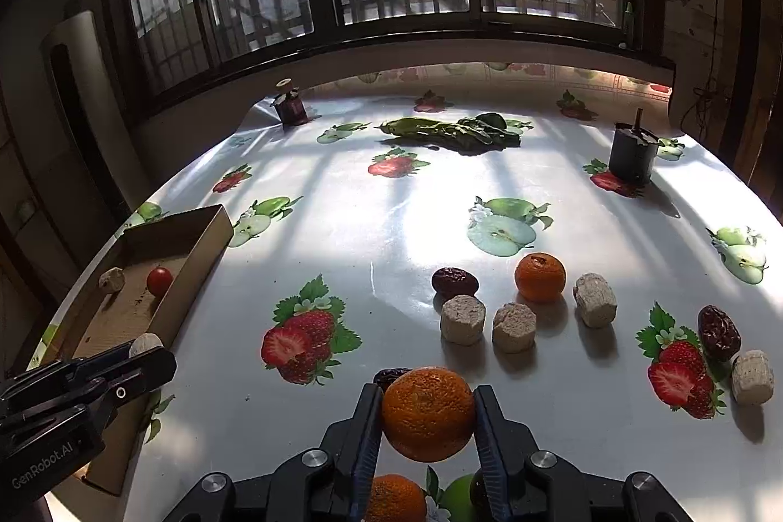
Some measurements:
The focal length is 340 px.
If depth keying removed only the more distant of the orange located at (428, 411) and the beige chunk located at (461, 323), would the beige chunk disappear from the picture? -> Yes
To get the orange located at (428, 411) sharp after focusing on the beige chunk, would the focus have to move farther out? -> No
